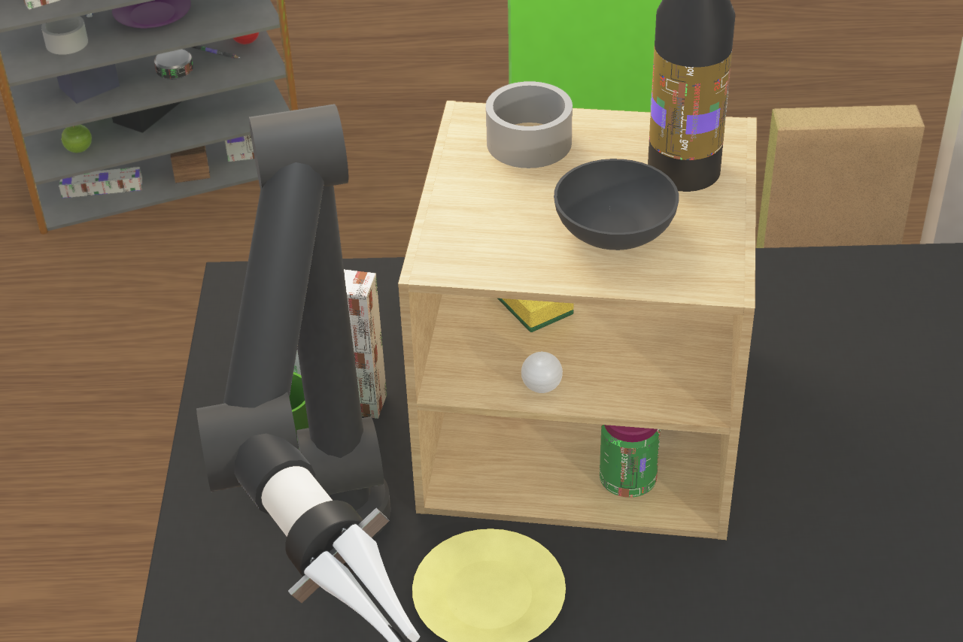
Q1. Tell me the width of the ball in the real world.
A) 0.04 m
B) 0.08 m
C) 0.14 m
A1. A

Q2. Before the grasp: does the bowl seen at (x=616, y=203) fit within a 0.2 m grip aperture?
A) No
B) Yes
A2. B

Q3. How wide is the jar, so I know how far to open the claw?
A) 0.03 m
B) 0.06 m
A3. B

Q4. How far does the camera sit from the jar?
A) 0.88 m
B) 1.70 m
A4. B

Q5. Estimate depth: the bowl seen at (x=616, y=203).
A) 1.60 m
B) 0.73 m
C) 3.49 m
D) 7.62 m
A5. A

